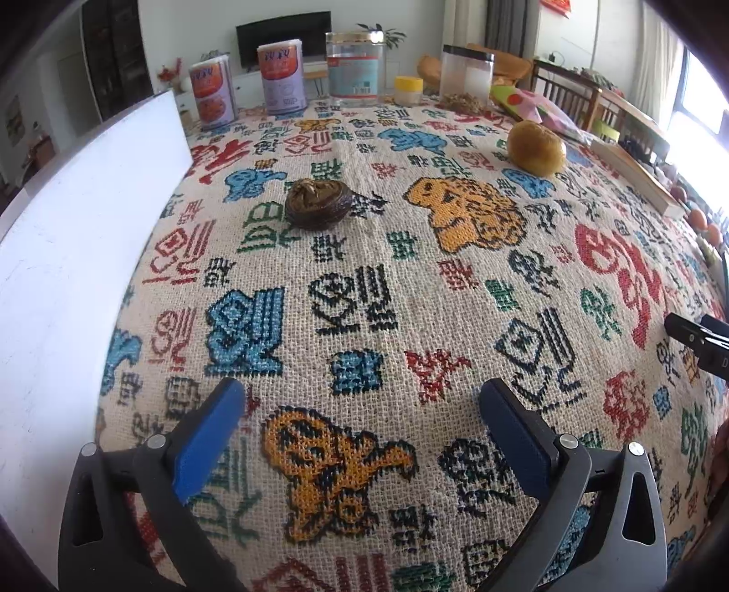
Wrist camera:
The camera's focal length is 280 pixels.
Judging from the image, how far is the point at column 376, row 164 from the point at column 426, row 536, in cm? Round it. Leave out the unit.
26

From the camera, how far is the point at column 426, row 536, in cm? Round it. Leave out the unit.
8

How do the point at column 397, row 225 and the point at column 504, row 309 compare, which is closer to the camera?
point at column 504, row 309

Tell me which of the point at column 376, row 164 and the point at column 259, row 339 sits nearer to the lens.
point at column 259, row 339

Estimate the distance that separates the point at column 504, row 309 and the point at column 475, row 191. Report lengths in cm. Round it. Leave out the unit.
12

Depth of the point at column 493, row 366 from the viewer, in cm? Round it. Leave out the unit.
12

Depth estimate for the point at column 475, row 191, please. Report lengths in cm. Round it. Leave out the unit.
20

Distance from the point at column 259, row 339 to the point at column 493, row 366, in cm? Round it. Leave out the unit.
11

